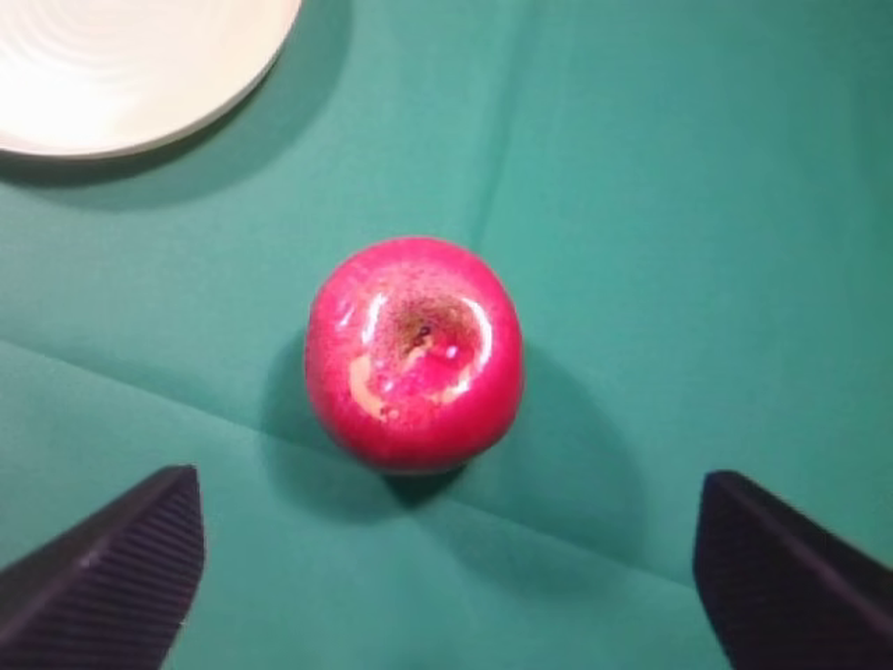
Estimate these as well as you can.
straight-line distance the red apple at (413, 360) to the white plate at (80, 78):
208 mm
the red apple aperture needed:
68 mm
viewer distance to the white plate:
297 mm
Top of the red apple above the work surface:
69 mm
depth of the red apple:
207 mm
